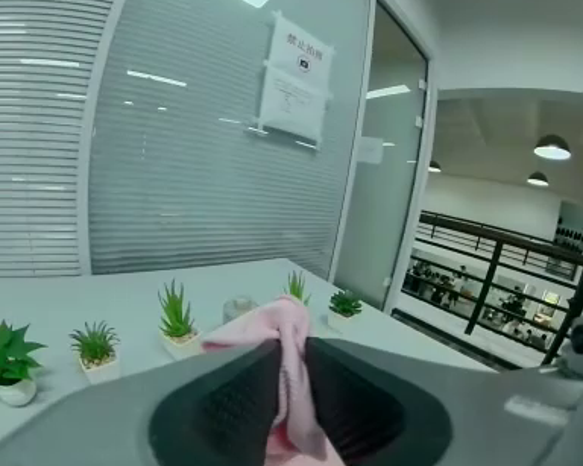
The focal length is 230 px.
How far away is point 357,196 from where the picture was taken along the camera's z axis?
158.2 cm

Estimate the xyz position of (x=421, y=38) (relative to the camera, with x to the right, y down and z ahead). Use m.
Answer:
(1.046, -1.548, 1.351)

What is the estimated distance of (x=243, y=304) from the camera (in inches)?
15.32

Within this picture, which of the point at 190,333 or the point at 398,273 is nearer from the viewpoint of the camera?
the point at 190,333

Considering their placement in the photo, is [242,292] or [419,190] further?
[419,190]

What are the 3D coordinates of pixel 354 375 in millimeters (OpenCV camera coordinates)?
(24, 55, 79)

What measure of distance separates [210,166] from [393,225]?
5.205 feet

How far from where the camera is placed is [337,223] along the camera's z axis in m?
1.212

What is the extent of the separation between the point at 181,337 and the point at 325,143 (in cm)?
96.1

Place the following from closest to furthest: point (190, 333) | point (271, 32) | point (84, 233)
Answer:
point (190, 333)
point (84, 233)
point (271, 32)

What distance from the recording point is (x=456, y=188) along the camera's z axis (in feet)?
15.366

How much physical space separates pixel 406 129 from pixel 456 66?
89.2cm

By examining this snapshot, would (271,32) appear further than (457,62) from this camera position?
No

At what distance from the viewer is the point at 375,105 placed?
4.741 feet

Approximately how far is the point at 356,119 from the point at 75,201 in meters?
1.229

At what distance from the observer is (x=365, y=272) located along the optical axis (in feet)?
5.830

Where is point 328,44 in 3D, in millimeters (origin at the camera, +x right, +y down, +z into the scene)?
(175, -868, 871)

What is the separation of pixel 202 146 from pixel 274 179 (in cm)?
30.9

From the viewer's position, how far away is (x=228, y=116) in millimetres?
712

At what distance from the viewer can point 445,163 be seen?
15.486 feet

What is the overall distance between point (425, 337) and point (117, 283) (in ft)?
2.577

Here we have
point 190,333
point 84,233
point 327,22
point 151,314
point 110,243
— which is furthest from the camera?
point 327,22

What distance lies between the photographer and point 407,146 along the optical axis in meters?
1.683
